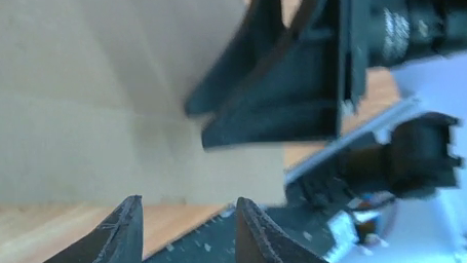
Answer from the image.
How far forward of the tool tip is the cardboard at (107,10), along the tool axis? Reply in plain English.
Answer: Looks like 19.6 cm.
Left or right: where is the cardboard at (107,10) relative to the jaws? Reply in plain English.
Answer: Looks like left.
